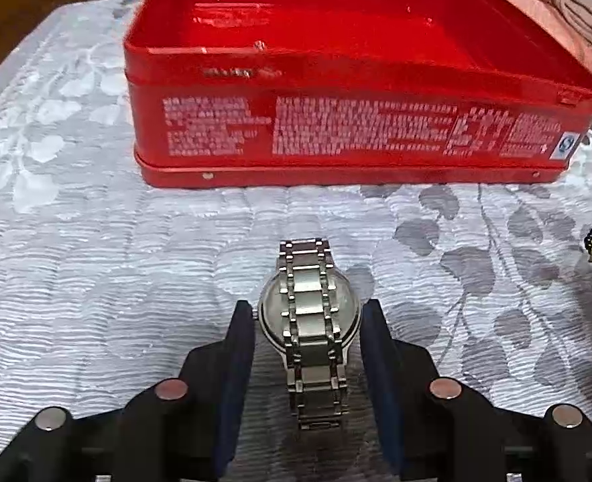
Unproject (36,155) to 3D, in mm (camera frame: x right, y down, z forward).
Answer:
(-137, -42, 182)

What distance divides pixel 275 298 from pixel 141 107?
90mm

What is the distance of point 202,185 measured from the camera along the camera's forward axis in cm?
18.1

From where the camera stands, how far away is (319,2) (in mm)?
323

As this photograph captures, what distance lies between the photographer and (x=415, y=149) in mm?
181

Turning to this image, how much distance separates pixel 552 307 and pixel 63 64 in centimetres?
33.1

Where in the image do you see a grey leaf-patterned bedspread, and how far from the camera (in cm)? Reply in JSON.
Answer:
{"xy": [73, 252], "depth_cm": 15.3}

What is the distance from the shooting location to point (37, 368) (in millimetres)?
122

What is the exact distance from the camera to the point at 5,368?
119 mm

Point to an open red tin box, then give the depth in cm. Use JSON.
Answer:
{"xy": [348, 125], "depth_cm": 16.5}

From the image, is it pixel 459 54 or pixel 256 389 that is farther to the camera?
pixel 459 54

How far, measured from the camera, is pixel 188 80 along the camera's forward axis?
138 millimetres

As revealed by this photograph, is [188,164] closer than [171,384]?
No

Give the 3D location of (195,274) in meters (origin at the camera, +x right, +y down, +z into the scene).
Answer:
(-0.039, 0.013, 0.156)

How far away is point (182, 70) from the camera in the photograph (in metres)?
0.134

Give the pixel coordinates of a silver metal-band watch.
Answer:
(311, 319)

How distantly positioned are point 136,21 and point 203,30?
15.9 cm

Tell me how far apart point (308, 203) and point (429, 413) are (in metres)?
0.125

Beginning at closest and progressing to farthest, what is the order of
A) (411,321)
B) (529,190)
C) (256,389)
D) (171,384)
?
(171,384)
(256,389)
(411,321)
(529,190)

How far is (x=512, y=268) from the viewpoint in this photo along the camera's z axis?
0.578ft
